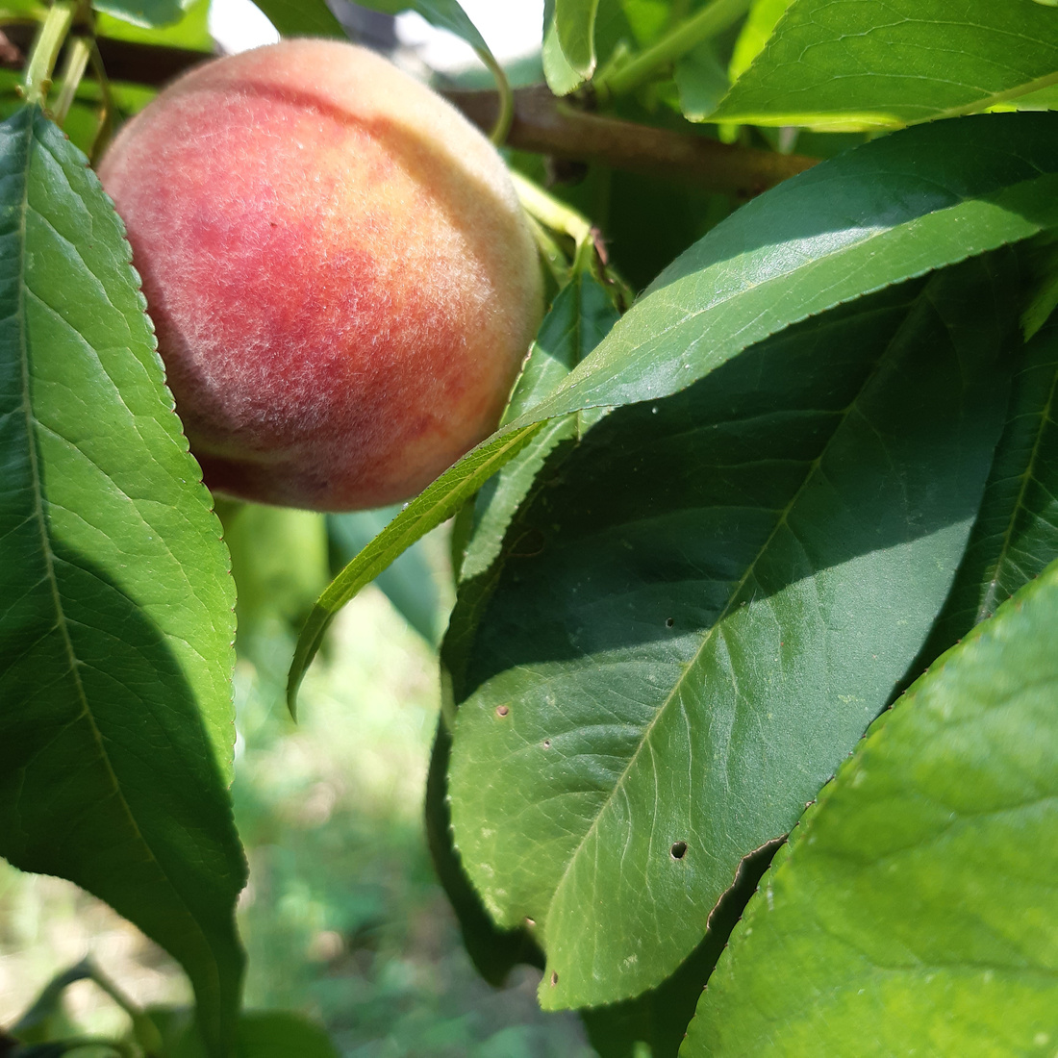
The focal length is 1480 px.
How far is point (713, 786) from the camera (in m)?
0.174
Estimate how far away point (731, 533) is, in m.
0.181
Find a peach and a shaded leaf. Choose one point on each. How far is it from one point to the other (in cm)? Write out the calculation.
Peach: pixel (325, 272), depth ≈ 18.2 cm
Shaded leaf: pixel (719, 620), depth ≈ 18.0 cm
Gap across the image ≈ 6.4 cm
Depth gap = 18.2 - 18.0 = 0.2 cm
Straight-line distance = √(gap across the image² + depth gap²) = √(6.4² + 0.2²) = 6.4 cm
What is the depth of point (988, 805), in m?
0.132
